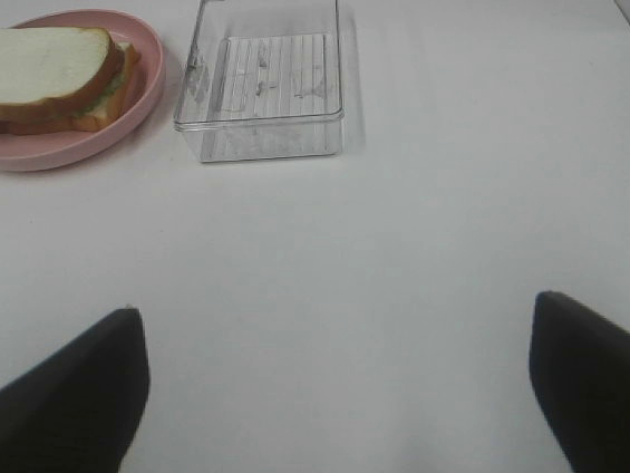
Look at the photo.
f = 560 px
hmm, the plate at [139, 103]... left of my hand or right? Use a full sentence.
The lateral correction needed for the plate at [139, 103] is to the left.
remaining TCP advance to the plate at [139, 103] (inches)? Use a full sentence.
In the gripper's forward direction, the gap from the tips to the plate at [139, 103] measures 14.9 inches.
